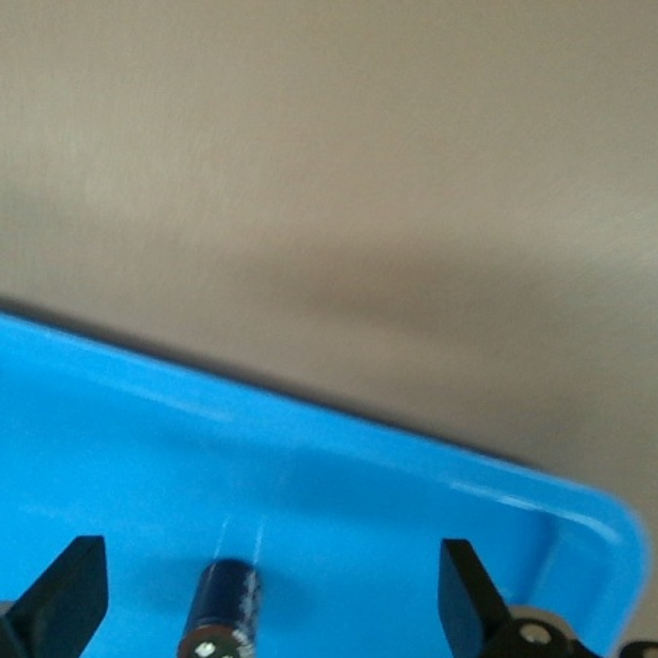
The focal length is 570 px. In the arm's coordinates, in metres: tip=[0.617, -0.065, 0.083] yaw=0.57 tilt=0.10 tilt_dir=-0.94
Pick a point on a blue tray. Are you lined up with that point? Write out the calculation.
Blue tray: pixel (0, 436)
Spot straight below the gripper: (283, 459)
Gap right in the image ≈ -0.125 m
Gap up in the image ≈ 0.012 m
Image right, in the arm's axes = (cos(yaw), sin(yaw)) = (cos(0.57), sin(0.57)) = (0.842, 0.540)
Image up, in the arm's axes = (-sin(yaw), cos(yaw)) = (-0.540, 0.842)
Move = gap right × image right + gap up × image up = -0.125 × (0.842, 0.540) + 0.012 × (-0.540, 0.842) = (-0.112, -0.057) m
New position = tip + move = (0.617, -0.065) + (-0.112, -0.057) = (0.505, -0.122) m
Length of the move = √((-0.112)² + (-0.057)²) = 0.126 m
Lined up (within 0.02 m)? 0.126 ≥ 0.02, so no
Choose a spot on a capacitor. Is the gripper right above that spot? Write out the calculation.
Capacitor: pixel (218, 642)
Spot straight below the gripper: (283, 459)
Gap right in the image ≈ -0.025 m
Gap up in the image ≈ -0.058 m
Image right, in the arm's axes = (cos(yaw), sin(yaw)) = (cos(0.57), sin(0.57)) = (0.842, 0.540)
Image up, in the arm's axes = (-sin(yaw), cos(yaw)) = (-0.540, 0.842)
Move = gap right × image right + gap up × image up = -0.025 × (0.842, 0.540) + (-0.058) × (-0.540, 0.842) = (0.010, -0.062) m
New position = tip + move = (0.617, -0.065) + (0.010, -0.062) = (0.627, -0.127) m
Length of the move = √(0.010² + (-0.062)²) = 0.063 m
Lined up (within 0.02 m)? 0.063 ≥ 0.02, so no
